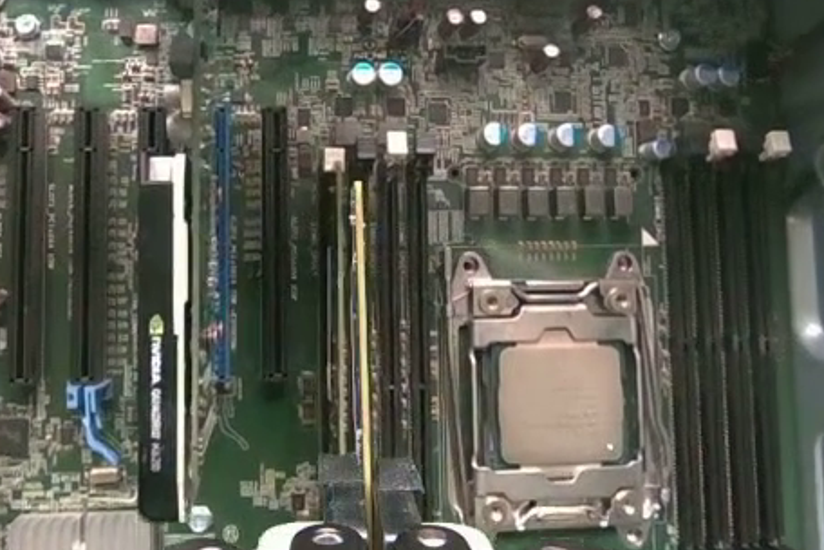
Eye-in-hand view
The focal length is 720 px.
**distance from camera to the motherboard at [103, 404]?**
23.4 centimeters.

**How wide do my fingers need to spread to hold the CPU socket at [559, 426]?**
7.7 centimeters.

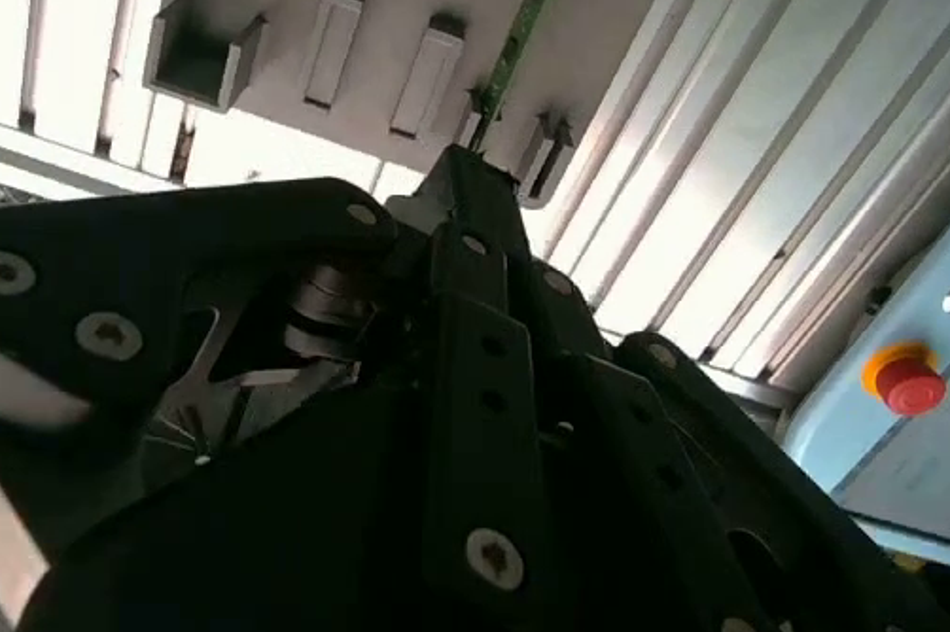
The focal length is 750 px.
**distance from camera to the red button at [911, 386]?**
37.1 centimeters.

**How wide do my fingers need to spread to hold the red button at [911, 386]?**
3.1 centimeters.

